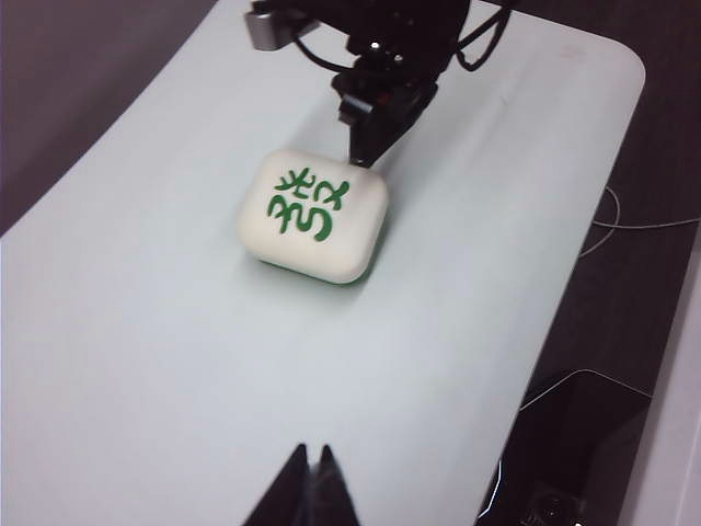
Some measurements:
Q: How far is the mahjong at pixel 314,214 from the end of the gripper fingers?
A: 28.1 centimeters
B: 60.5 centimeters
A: A
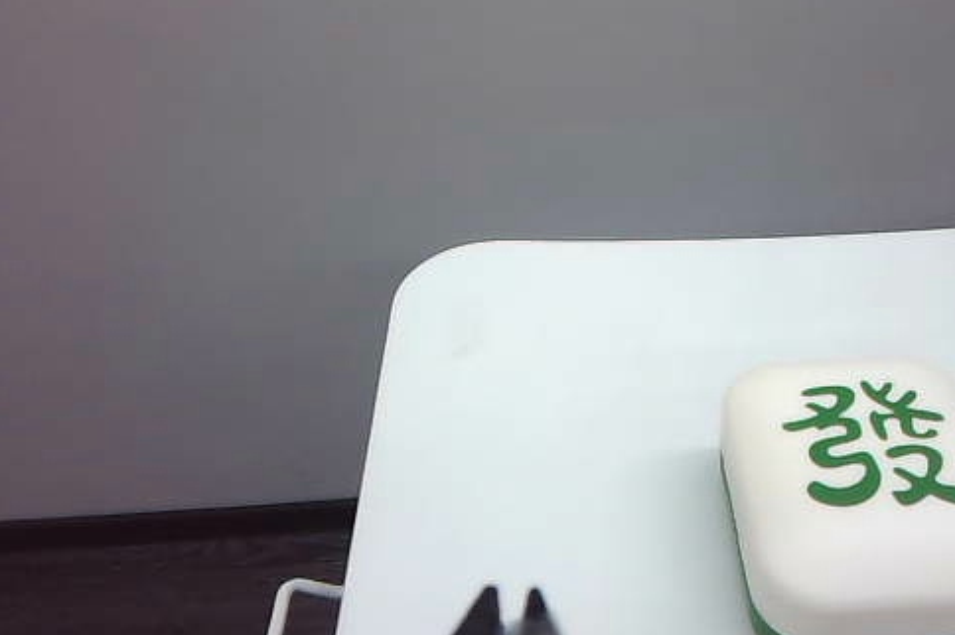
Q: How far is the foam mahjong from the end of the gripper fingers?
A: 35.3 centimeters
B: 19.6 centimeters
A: B
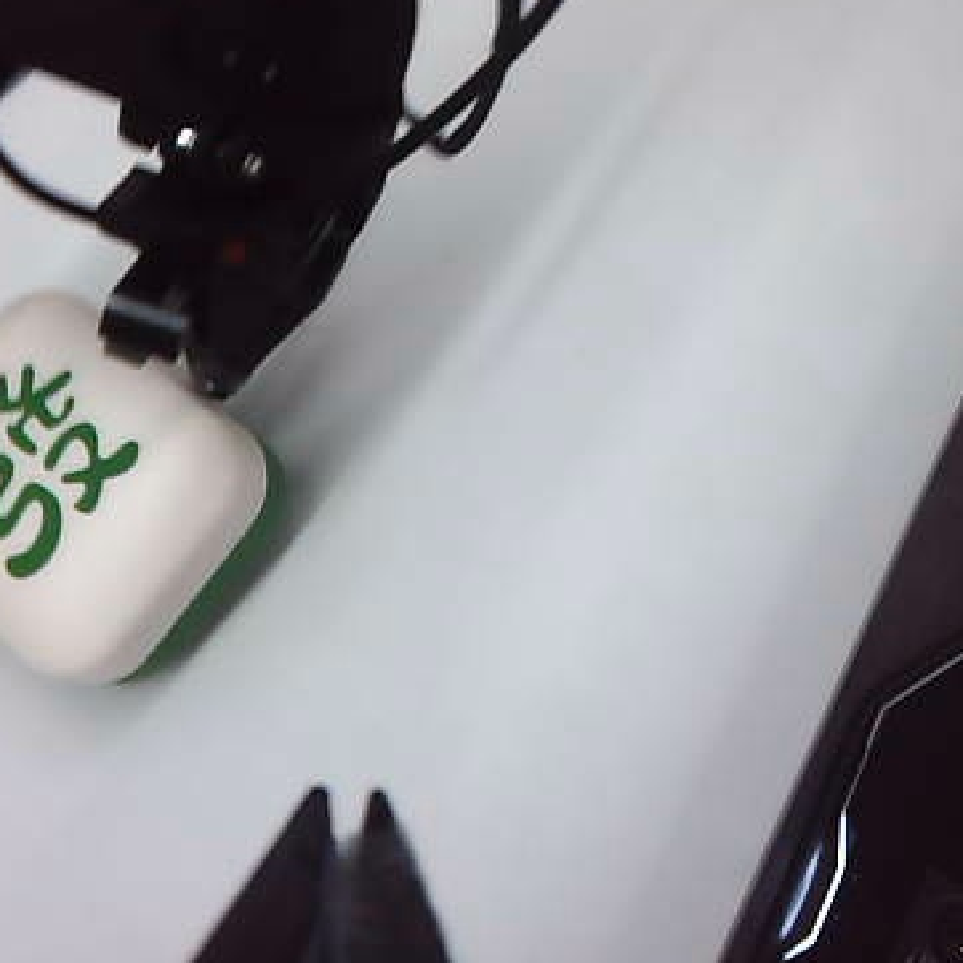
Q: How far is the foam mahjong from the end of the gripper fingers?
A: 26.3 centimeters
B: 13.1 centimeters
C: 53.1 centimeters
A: A
